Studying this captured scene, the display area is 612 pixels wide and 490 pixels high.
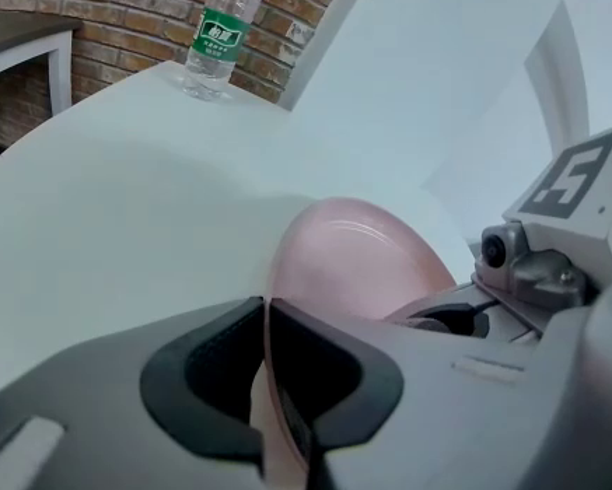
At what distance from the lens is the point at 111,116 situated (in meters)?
0.12

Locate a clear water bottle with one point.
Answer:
[227,13]

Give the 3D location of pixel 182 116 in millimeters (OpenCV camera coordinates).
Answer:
(-135, -141, 180)

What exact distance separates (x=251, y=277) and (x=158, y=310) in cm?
6.2

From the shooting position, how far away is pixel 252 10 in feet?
0.49

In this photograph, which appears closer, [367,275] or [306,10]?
[367,275]

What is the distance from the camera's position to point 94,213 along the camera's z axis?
9.1 centimetres

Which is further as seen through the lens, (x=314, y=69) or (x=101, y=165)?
(x=314, y=69)

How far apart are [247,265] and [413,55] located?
0.46 meters

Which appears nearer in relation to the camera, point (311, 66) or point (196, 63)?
point (196, 63)

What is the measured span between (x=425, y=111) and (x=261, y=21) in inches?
17.05

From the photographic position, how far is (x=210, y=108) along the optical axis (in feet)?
0.71

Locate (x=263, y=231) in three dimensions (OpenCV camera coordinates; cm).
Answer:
(-3.4, -1.0, 16.8)

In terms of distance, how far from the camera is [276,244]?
170 millimetres

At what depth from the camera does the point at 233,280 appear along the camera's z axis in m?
0.13

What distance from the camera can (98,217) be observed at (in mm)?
92

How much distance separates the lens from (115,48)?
0.26 meters

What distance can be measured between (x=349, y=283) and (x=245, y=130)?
21.6 cm
